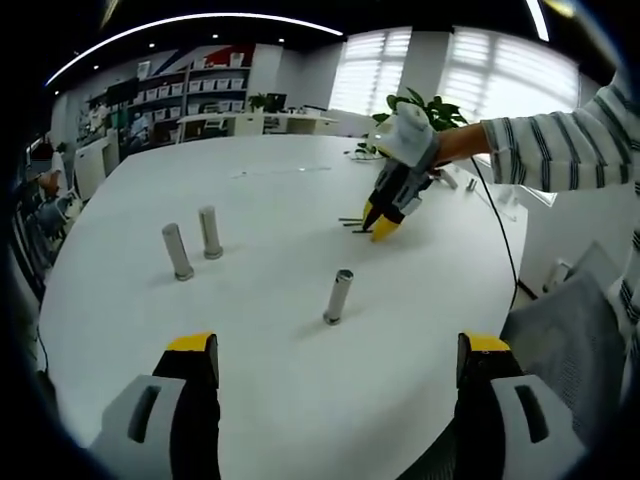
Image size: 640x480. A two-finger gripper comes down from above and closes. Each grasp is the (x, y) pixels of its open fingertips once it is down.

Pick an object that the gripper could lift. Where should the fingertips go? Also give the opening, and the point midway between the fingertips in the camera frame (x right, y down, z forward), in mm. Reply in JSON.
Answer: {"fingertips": [[322, 297], [352, 295]], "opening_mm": 28, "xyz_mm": [4, 47, 184]}

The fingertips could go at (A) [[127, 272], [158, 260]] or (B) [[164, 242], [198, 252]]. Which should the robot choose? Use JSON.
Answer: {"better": "B", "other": "misses"}

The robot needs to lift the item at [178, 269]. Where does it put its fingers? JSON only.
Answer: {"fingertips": [[160, 258], [192, 245]]}

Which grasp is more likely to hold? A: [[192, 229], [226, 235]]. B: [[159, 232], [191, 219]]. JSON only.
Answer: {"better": "A", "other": "misses"}

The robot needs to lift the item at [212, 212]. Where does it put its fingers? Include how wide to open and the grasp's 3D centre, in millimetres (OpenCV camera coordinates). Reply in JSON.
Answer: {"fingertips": [[193, 234], [225, 227]], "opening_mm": 42, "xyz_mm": [-147, -15, 219]}

